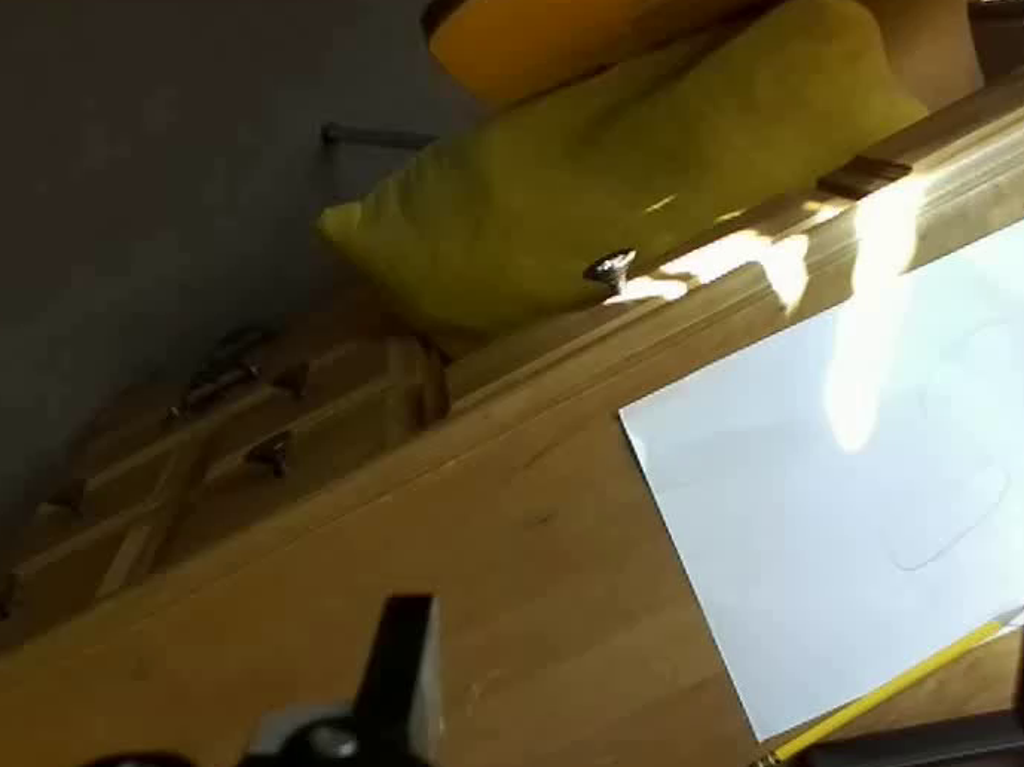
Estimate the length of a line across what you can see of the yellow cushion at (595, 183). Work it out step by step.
True size ≈ 37.8 cm
Opposite edges: (377, 283), (886, 51)
Size in pixels = sqrt((886 - 377)^2 + (283 - 51)^2) = 559 px
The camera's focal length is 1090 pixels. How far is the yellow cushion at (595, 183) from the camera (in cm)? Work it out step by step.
Distance = focal length * true size / size in pixels = 1090 * 37.8 / 559 = 73.7 cm
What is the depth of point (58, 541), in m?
0.708
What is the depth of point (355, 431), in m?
0.604
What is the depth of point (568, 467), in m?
0.540
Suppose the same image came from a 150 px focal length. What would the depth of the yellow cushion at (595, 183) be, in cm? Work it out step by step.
Distance = focal length * true size / size in pixels = 150 * 37.8 / 559 = 10.1 cm
